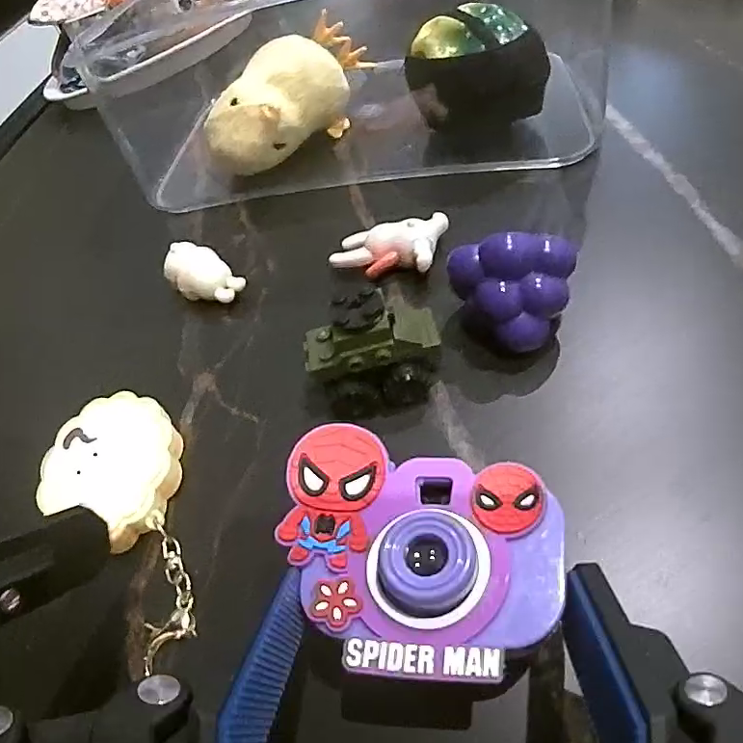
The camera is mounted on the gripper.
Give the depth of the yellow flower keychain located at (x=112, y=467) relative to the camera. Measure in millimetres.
167

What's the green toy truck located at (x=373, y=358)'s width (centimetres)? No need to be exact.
4

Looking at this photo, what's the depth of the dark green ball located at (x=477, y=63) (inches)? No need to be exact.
8

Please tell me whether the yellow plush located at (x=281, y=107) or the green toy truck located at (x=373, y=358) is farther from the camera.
yellow plush

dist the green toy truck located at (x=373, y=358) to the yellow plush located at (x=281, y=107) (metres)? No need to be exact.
0.13

